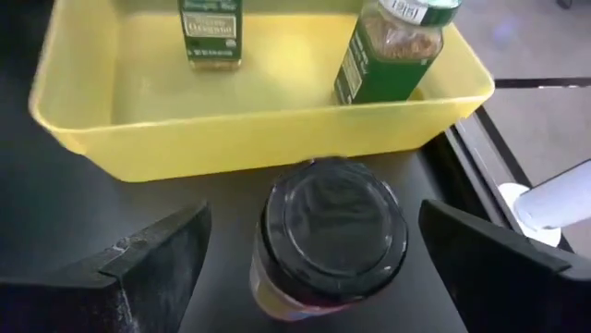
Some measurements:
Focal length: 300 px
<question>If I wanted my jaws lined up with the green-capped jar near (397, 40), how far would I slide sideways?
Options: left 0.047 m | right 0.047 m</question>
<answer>right 0.047 m</answer>
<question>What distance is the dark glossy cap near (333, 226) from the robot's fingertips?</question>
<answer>0.023 m</answer>
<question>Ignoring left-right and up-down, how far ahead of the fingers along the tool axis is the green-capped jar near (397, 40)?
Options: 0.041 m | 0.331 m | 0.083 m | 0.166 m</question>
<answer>0.083 m</answer>
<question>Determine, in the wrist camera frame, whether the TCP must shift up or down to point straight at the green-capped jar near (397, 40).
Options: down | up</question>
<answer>up</answer>
